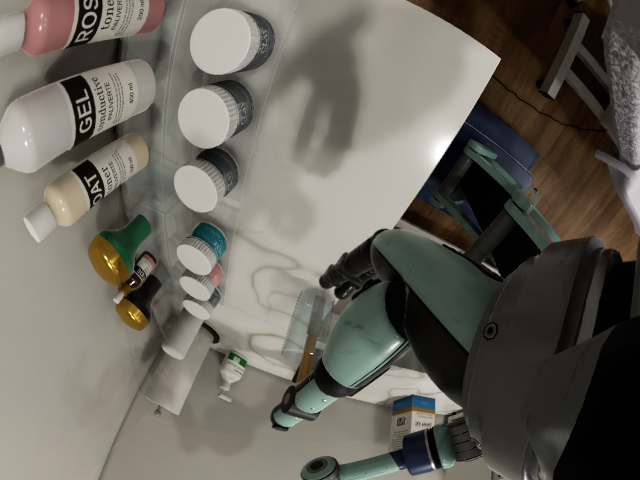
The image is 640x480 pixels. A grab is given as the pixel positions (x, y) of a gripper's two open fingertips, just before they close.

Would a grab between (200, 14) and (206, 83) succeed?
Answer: No

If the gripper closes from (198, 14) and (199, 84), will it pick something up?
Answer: No

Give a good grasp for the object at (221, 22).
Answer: [[232, 5], [236, 79]]

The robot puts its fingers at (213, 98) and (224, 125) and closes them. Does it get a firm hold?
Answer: No

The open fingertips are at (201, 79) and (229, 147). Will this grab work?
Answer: Yes

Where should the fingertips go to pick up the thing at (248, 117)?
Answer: [[204, 77], [231, 146]]

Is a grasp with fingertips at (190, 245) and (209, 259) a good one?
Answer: No

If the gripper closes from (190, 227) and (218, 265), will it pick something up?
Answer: Yes

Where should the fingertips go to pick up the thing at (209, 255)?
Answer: [[182, 230], [223, 264]]

